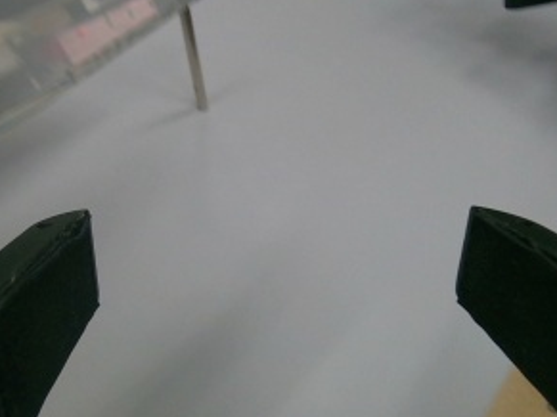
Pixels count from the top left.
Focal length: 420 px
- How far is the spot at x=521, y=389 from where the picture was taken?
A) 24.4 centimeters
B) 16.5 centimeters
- B) 16.5 centimeters
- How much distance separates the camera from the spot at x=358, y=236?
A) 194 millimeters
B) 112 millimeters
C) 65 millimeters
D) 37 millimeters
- A) 194 millimeters
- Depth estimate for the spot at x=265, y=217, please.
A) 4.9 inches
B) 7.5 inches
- B) 7.5 inches
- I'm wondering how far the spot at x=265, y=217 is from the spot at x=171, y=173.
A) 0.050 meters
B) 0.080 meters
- A) 0.050 meters
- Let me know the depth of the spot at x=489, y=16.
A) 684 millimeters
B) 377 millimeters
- B) 377 millimeters
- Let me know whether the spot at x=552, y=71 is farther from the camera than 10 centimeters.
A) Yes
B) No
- A) Yes
